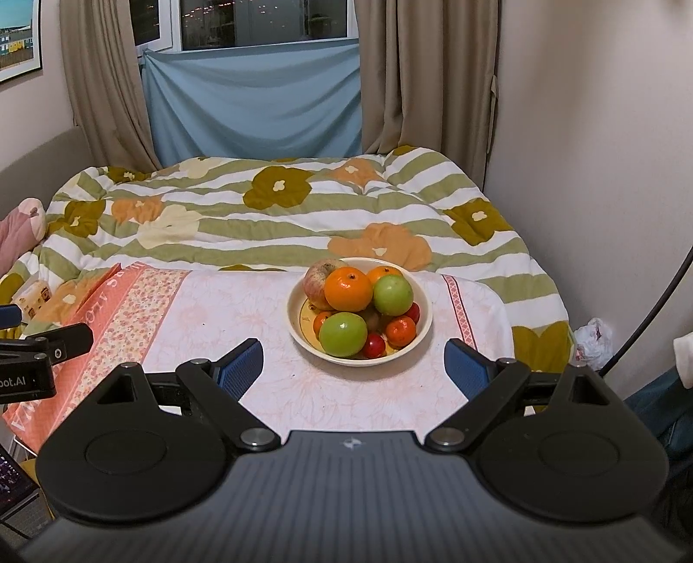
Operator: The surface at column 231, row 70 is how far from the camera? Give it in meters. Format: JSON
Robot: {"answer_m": 1.301}
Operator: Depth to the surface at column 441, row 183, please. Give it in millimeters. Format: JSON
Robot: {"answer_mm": 1143}
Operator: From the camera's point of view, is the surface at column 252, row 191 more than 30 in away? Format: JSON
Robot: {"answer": true}
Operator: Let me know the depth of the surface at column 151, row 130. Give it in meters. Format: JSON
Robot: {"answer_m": 1.391}
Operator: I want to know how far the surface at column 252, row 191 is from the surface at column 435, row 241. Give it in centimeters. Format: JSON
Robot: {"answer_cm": 66.6}
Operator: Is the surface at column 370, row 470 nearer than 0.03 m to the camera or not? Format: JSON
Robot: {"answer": false}
